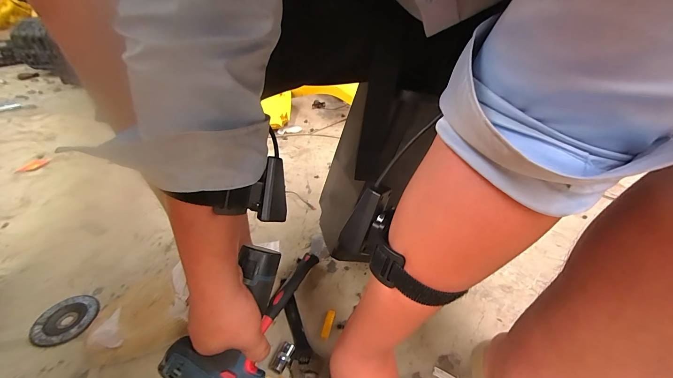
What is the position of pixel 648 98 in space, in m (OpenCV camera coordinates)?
(0.125, -0.036, 0.118)

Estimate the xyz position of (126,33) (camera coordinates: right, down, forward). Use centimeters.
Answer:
(-14.0, -10.5, 19.8)

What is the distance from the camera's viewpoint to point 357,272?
0.578 meters

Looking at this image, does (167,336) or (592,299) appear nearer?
(592,299)

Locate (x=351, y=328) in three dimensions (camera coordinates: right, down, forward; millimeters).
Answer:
(15, 139, 294)

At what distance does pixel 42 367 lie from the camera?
43.1 centimetres

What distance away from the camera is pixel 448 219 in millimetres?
194

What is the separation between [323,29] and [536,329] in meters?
0.375

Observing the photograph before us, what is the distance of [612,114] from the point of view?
128mm

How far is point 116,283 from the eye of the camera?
55.9 cm

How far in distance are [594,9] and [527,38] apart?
2.7 cm

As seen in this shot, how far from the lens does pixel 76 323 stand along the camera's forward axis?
0.484 meters

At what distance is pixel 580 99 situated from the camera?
0.130m

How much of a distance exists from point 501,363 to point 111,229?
32.17 inches

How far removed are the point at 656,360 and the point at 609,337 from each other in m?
0.024

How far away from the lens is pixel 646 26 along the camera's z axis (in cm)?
10.4

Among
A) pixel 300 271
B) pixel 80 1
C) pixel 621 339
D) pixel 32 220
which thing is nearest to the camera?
pixel 621 339

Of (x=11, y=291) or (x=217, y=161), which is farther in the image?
(x=11, y=291)

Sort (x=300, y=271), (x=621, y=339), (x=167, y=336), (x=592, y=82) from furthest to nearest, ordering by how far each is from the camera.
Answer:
(x=300, y=271), (x=167, y=336), (x=621, y=339), (x=592, y=82)

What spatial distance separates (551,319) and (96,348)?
576mm

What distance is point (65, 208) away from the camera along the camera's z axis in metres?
0.777

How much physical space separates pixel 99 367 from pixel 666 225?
0.639 metres

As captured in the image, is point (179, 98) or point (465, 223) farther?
point (179, 98)
